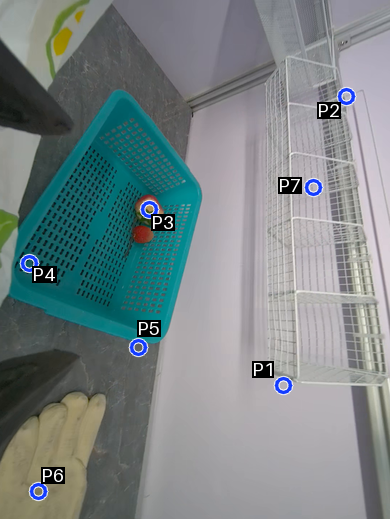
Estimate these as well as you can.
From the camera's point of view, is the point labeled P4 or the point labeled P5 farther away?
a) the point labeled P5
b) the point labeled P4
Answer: a)
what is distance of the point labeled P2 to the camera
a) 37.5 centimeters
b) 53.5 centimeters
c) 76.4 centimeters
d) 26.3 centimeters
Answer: b)
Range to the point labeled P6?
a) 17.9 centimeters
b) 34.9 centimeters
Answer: b)
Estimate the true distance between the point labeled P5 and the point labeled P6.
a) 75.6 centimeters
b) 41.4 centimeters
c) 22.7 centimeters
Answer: c)
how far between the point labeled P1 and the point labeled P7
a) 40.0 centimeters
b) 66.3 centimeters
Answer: a)
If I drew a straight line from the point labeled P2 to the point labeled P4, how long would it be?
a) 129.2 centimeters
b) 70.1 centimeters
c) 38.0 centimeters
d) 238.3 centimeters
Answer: b)
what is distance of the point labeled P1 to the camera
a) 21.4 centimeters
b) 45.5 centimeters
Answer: b)
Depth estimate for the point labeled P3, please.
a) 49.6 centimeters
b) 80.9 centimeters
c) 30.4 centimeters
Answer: a)
